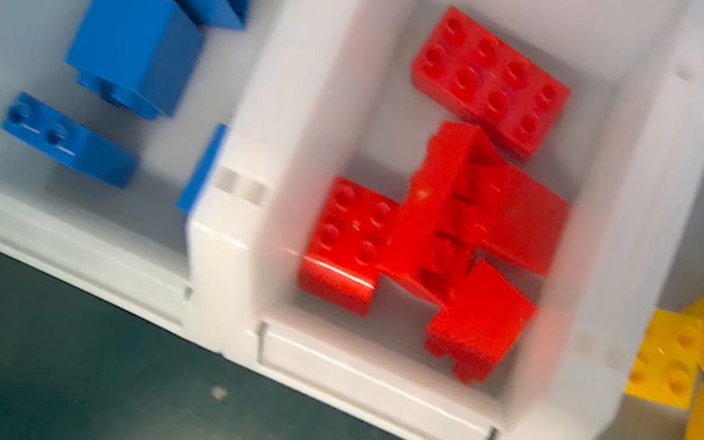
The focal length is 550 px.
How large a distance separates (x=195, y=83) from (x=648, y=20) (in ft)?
0.636

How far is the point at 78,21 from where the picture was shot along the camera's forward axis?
10.06 inches

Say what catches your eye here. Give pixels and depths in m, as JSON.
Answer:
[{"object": "bins", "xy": [375, 398], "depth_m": 0.204}]

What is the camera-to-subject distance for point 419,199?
216mm

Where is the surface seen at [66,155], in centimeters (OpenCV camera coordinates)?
(-10.5, -2.1, 23.5)

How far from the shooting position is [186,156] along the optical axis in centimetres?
26.8

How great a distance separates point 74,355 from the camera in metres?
0.262

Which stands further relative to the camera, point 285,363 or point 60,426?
point 60,426

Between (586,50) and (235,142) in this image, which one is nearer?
(235,142)

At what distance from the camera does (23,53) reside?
0.238 metres

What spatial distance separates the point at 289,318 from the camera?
0.718 ft

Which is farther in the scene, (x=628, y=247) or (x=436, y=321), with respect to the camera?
(x=436, y=321)

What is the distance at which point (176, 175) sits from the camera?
26.7cm

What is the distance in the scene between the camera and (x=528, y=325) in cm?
23.0

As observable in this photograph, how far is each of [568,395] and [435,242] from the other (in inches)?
3.10

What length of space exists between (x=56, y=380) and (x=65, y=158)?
9.3 centimetres

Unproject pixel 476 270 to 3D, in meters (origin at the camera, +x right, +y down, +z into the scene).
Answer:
(0.053, 0.020, 0.225)

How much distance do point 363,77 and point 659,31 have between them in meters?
0.113
